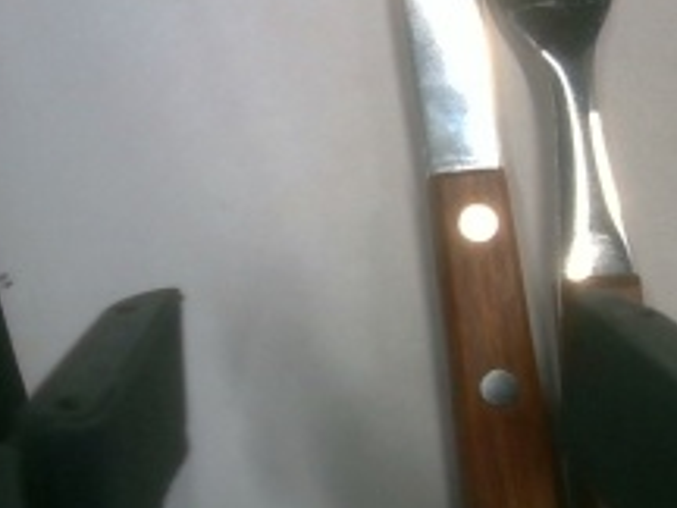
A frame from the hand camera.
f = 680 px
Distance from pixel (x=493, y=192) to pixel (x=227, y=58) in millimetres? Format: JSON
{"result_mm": 56}

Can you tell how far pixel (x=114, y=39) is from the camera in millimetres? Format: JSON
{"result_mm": 133}

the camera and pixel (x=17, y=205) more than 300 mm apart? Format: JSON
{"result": false}

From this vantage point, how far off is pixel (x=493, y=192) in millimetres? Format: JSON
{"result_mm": 121}

